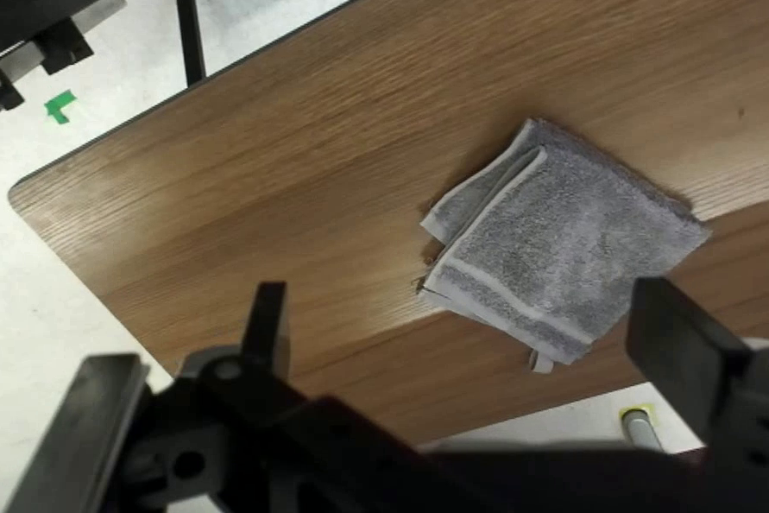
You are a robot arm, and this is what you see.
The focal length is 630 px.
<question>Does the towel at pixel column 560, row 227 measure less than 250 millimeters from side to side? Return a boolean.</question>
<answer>true</answer>
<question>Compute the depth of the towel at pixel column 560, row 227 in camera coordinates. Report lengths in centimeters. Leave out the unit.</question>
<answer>50.9</answer>
